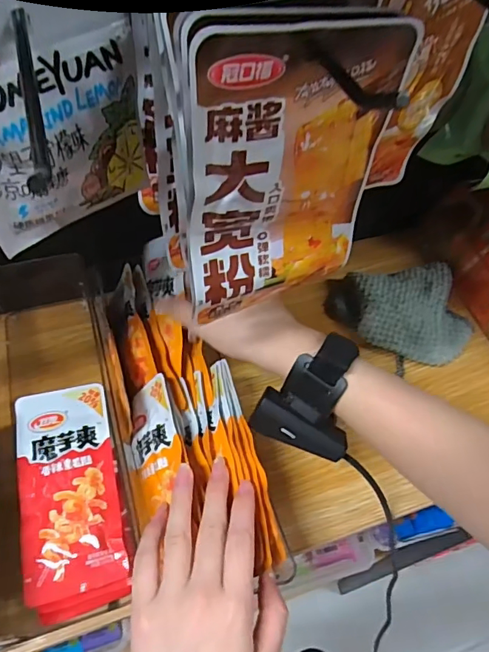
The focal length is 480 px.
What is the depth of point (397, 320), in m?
0.473
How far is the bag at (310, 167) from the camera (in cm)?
21.1
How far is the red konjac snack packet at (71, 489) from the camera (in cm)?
36.0
